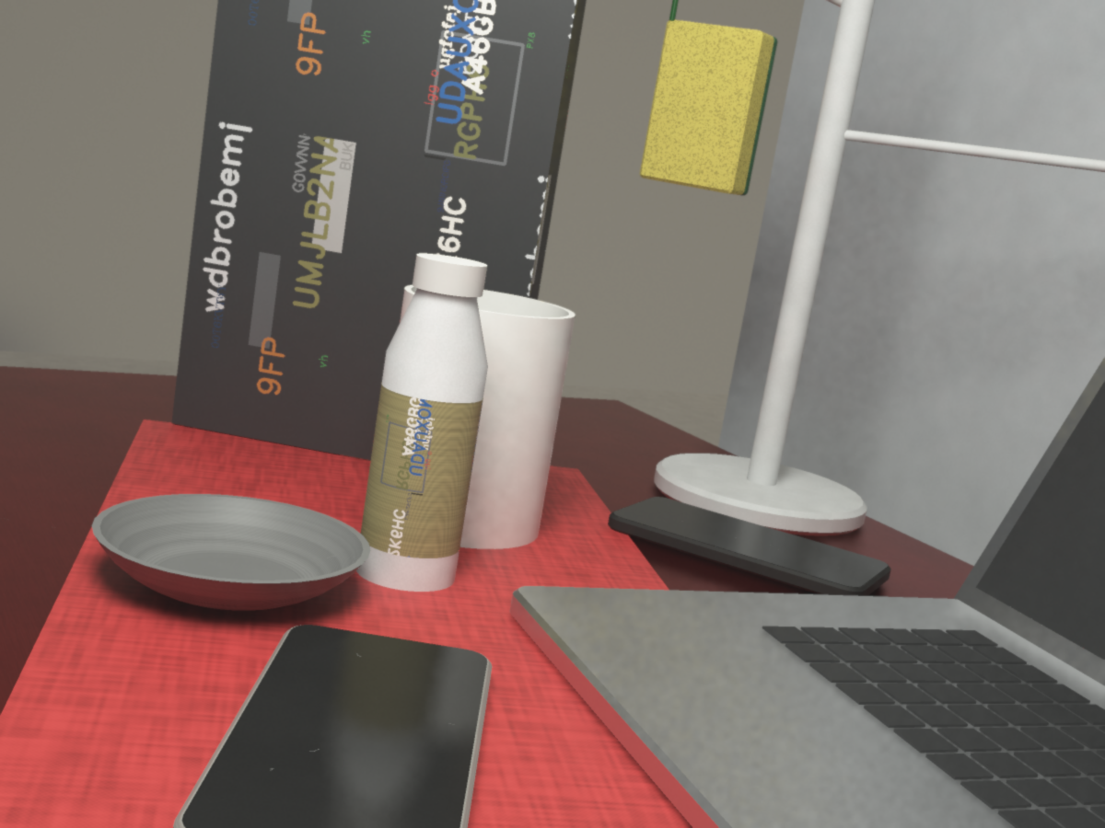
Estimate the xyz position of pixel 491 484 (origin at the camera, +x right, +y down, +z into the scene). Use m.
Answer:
(-0.029, 0.034, 0.639)

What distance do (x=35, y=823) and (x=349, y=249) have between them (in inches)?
17.57

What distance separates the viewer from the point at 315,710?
42.6 centimetres

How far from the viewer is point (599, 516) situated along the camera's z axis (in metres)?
0.737

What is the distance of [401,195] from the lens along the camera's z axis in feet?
2.435

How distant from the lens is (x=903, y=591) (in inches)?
27.56

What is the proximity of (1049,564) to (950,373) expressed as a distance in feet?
1.170

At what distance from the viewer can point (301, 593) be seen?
1.659ft

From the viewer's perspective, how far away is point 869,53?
1.039m

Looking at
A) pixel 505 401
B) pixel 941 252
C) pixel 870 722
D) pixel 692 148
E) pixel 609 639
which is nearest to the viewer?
pixel 870 722

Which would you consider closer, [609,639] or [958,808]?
[958,808]

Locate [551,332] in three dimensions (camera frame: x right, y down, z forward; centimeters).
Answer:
(-0.1, -3.9, 63.6)

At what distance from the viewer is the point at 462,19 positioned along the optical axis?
721 mm

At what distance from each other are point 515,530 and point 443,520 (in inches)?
3.51

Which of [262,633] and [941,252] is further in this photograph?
[941,252]

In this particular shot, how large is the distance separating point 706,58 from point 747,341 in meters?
0.373

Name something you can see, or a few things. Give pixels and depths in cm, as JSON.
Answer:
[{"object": "phone", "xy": [750, 547], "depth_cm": 69.5}, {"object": "sponge", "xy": [708, 106], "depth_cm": 82.6}]

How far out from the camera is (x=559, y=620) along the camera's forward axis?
0.532 meters
